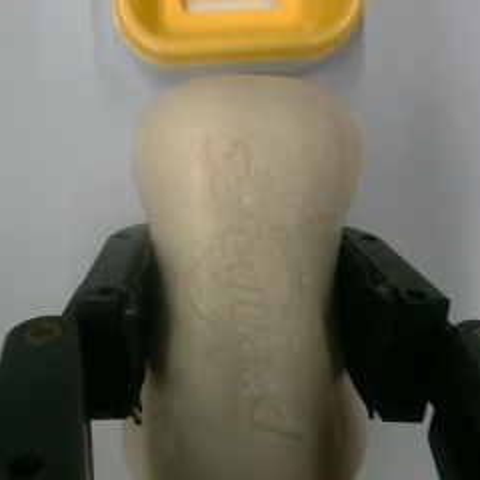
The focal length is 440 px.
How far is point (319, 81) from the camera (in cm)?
19.6
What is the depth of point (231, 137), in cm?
7.2
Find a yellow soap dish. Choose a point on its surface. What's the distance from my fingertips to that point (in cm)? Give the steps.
Where the fingertips would meet: pixel (231, 265), depth ≈ 11.2 cm
Yellow soap dish: pixel (239, 31), depth ≈ 16.5 cm
Forward = object depth - fingertip depth = 16.5 - 11.2 = 5.3 cm
Right of the fingertips ≈ 0.7 cm
Down from the fingertips ≈ -8.6 cm
Straight-line distance = sqrt(forward^2 + right^2 + down^2) = sqrt(5.3^2 + 0.7^2 + (-8.6)^2) = 10.1 cm
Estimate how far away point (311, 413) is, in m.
0.070
